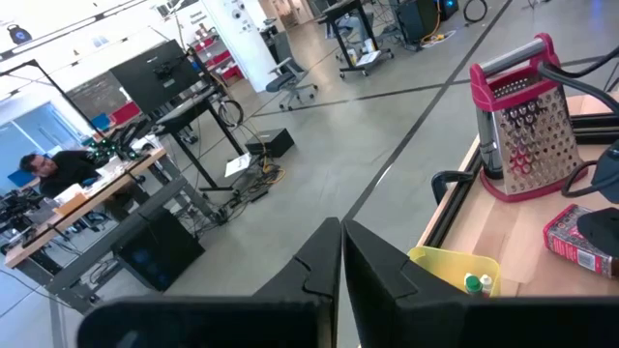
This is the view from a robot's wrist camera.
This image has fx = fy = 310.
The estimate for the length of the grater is 24.2 centimeters.
